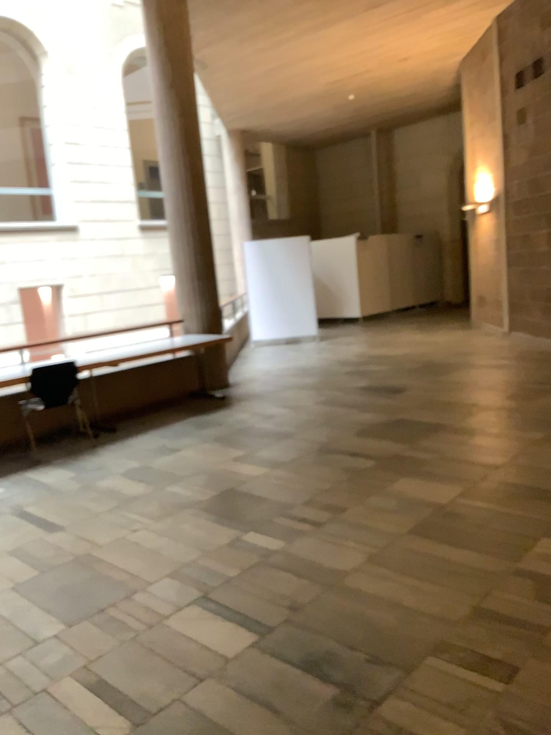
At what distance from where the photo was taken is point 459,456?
4.39 m

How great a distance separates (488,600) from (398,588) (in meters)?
0.38

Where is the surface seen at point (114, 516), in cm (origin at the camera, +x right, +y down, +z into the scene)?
(-101, 95, 388)

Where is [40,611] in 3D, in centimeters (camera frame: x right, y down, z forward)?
(-109, 113, 285)

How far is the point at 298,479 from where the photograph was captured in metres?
4.26

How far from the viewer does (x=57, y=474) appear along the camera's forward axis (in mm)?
4852

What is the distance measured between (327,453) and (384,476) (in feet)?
2.19

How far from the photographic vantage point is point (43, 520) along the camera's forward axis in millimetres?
3941

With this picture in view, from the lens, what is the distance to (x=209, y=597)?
9.30 ft

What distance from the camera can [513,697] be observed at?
6.71 feet

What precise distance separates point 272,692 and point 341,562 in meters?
0.96

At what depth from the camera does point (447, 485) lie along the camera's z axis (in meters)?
3.90

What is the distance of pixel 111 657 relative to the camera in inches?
96.7

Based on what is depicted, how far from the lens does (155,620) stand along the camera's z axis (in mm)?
2684

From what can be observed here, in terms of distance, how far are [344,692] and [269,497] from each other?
191 centimetres

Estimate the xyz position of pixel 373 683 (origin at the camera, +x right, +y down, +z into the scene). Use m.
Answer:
(0.34, 1.11, 2.16)

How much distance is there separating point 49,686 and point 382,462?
2695mm
